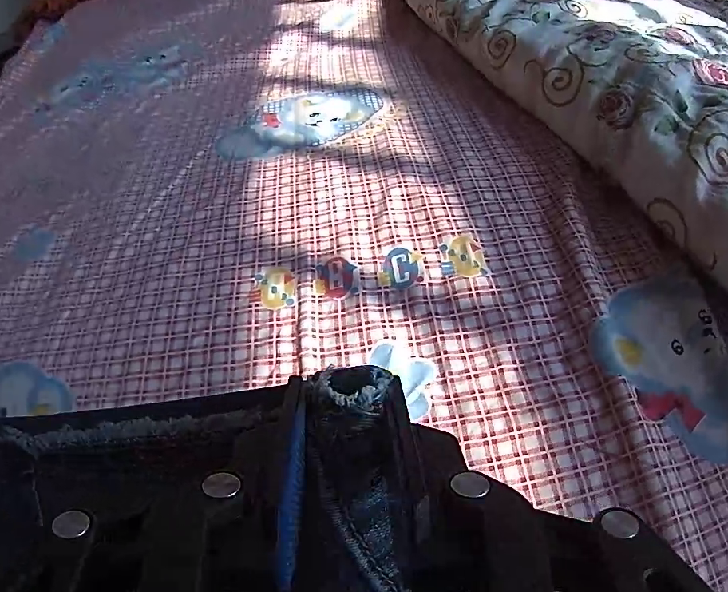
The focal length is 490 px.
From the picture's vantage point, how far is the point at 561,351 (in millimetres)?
291

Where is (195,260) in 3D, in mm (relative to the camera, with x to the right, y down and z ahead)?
(-132, -27, 373)

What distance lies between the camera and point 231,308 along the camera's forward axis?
339 millimetres

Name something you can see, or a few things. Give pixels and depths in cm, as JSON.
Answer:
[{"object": "floral quilt", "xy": [704, 121], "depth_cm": 30.3}, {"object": "pink checked sheet", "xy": [185, 233], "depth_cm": 39.3}]

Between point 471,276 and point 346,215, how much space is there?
11.5 cm

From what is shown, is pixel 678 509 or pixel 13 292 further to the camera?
pixel 13 292

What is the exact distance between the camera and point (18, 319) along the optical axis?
1.124ft

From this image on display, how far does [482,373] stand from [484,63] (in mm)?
370

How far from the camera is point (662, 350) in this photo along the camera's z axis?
275 mm

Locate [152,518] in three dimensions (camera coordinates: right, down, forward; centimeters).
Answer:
(-3.2, 3.5, 6.6)

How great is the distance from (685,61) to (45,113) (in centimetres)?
83.2

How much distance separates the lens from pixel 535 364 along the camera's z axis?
28.9 centimetres

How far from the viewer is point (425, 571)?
6.6 cm

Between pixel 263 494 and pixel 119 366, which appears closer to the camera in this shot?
pixel 263 494

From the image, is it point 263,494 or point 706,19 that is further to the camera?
point 706,19

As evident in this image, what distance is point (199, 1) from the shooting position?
31.07 inches

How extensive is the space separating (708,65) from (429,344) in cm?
38.3

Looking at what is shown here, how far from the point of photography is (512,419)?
26.6cm
